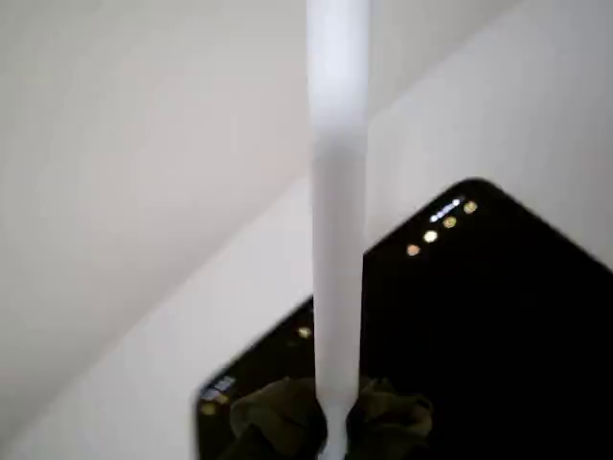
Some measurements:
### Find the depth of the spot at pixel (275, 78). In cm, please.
17.9 centimeters.

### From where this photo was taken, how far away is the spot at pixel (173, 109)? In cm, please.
17.4 centimeters.

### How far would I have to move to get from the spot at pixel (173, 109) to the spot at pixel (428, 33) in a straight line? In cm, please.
14.4 centimeters.

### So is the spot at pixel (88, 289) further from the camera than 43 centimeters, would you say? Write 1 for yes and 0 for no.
0

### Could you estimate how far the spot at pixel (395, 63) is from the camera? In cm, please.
18.9 centimeters.

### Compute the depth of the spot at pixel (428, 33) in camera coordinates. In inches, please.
7.1 inches.

